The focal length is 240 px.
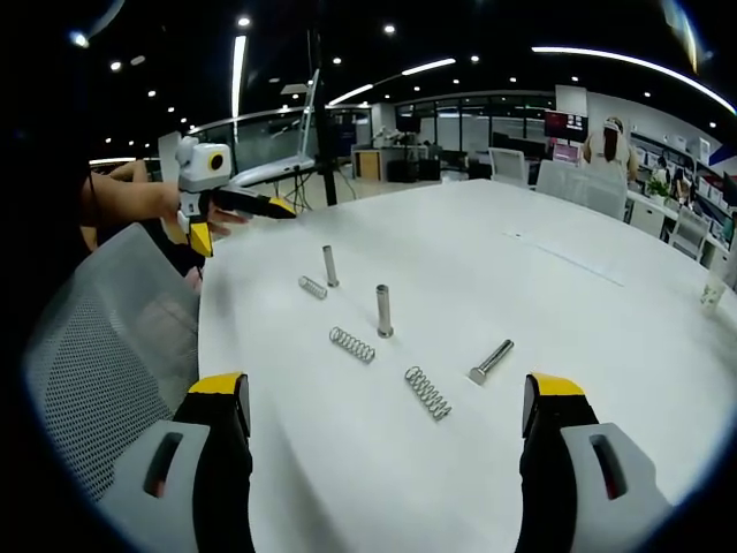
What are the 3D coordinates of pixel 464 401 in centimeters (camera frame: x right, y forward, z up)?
(7.1, 17.1, -10.6)

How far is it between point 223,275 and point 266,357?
251mm

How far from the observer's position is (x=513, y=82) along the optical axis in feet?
11.266

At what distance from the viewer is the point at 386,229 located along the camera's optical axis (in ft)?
1.722

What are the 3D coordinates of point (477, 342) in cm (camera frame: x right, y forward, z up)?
(10.0, 22.6, -7.2)

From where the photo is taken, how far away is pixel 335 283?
338mm

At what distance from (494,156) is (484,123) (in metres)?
3.235

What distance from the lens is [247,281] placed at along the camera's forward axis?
14.39 inches

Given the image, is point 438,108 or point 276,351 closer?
point 276,351

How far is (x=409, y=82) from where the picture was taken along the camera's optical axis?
15.409ft

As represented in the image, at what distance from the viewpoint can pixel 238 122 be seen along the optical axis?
13.525 ft

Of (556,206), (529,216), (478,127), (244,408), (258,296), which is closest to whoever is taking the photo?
(244,408)

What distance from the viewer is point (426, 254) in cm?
40.8

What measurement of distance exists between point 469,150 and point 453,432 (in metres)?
5.911

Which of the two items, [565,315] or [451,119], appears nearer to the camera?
[565,315]

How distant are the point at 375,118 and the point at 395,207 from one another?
234.54 inches

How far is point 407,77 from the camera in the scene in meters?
4.498
